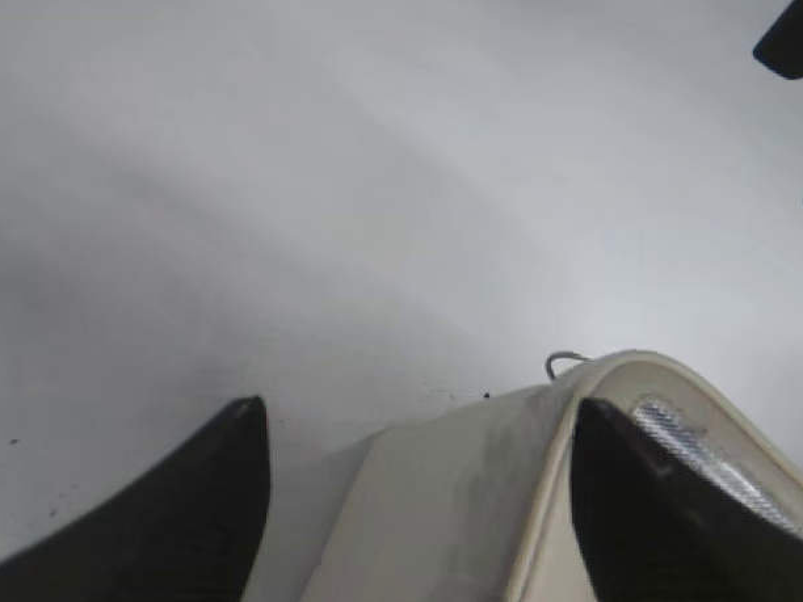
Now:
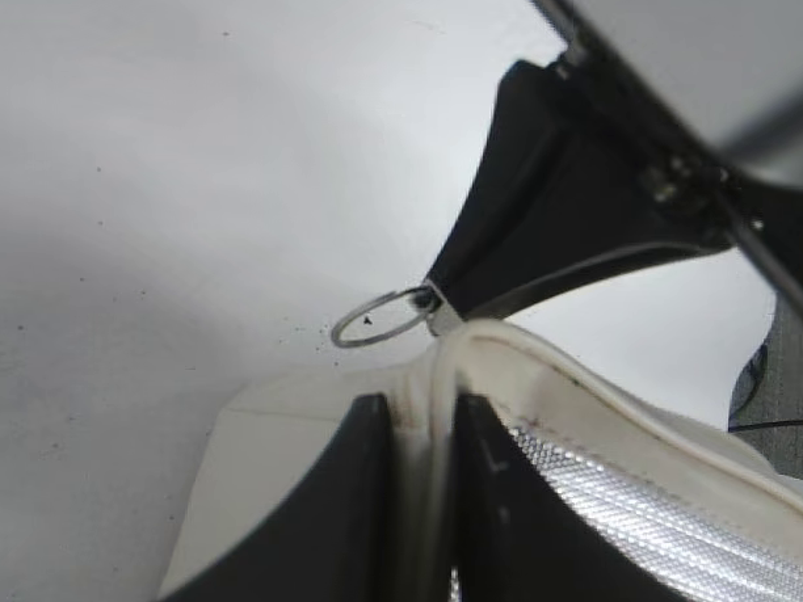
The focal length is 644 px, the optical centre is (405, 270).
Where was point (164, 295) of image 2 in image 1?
[339, 348]
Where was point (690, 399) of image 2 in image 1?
hidden
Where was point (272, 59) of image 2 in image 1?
[432, 190]
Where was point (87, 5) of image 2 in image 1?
[316, 142]
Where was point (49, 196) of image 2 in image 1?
[275, 265]
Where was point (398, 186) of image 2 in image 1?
[513, 294]
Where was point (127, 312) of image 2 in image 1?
[313, 356]
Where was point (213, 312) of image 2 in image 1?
[370, 366]
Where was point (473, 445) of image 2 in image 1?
on the gripper
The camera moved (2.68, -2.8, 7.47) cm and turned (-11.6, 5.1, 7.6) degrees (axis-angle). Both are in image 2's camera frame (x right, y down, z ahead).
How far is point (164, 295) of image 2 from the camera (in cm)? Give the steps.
In image 1: (339, 348)
Lens distortion: small
Corrected for the turn = (339, 348) rotated by (11.6, -5.1, -7.6) degrees = (283, 230)
Parallax in x = 283 - 164 = 119 px
Pixels from centre = 283 - 405 = -122 px
Depth = (focal length * move right - pixels from centre * move ahead) / parallax = (644 * 2.68 - (-122) * 7.47) / 119 = (1725.92 - (-911.34)) / 119 = 2637.26 / 119 = 22.2 cm
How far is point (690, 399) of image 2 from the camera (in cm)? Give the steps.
In image 1: hidden, so can't triangulate
Depth by eye: about 32.3 cm
